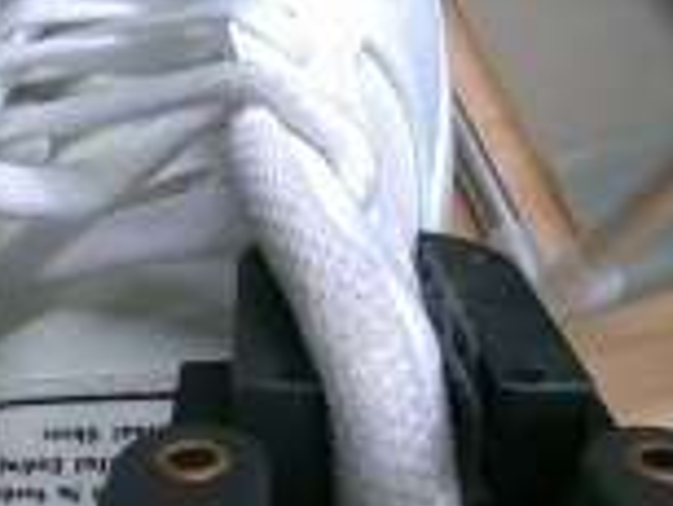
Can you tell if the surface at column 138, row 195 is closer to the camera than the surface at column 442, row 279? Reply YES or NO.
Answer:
NO
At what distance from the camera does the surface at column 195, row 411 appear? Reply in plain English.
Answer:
The surface at column 195, row 411 appears at a camera distance of 86 mm.
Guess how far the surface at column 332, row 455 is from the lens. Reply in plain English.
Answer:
The distance between the lens and the surface at column 332, row 455 is 83 mm.
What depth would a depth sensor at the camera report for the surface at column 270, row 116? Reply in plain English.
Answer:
In camera coordinates, the surface at column 270, row 116 has a depth of 110 mm.
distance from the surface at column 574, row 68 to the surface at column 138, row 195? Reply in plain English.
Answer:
The Euclidean distance from the surface at column 574, row 68 to the surface at column 138, row 195 measures 203 mm.
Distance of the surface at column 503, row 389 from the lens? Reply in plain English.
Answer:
The estimated depth of the surface at column 503, row 389 from the camera is 80 mm.
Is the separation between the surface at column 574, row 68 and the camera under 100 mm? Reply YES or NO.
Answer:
NO
